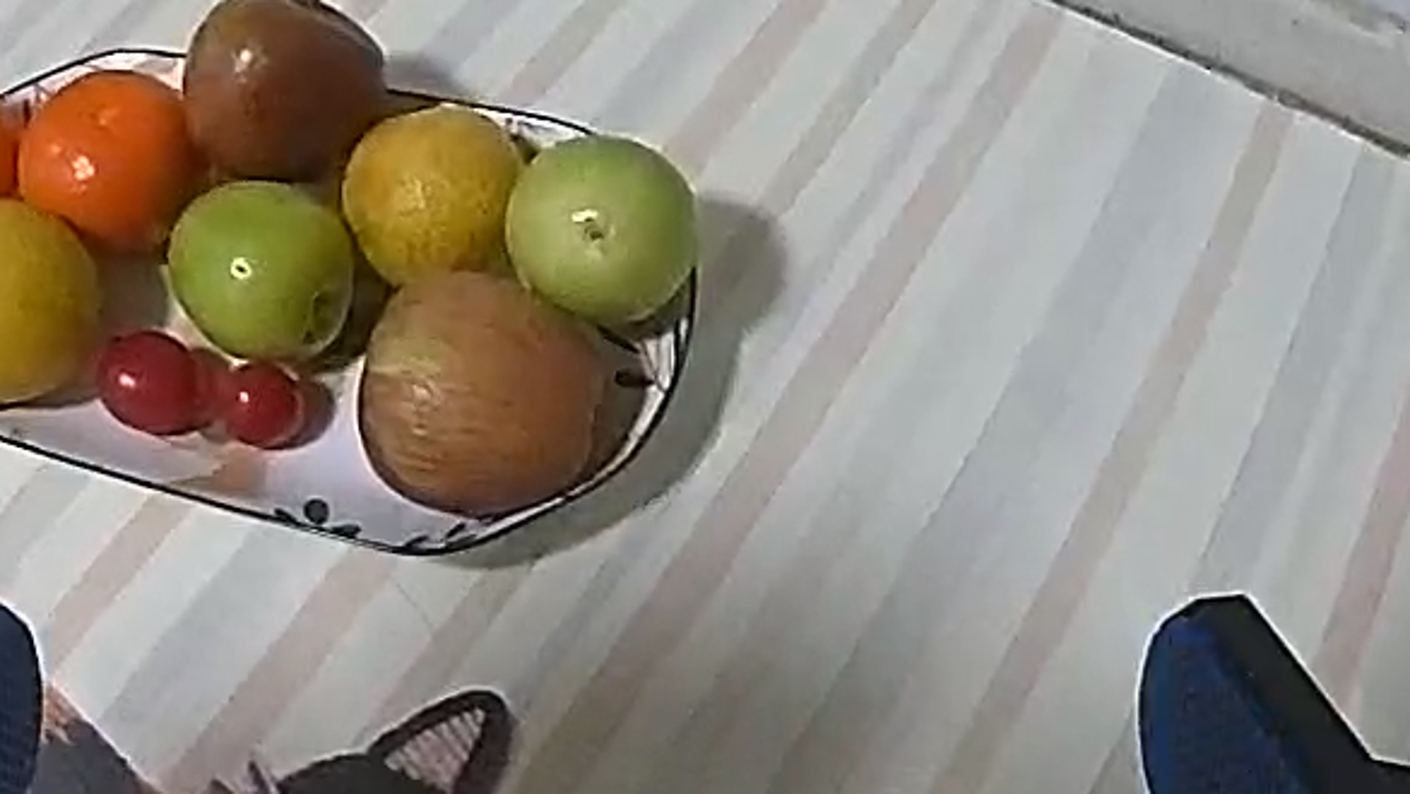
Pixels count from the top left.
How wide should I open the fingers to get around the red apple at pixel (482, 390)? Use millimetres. 70 millimeters
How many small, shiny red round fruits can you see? Two.
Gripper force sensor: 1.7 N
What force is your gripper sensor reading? 1.7 N.
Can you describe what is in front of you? A plate filled with round fruits and similar produce in various colours sits on a striped surface. Dark blue and black parts, probably my gripper, show at the lower edges. A dark pointed shape that looks like a cat's ear is visible at the bottom.
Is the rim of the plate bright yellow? No, the rim is dark.
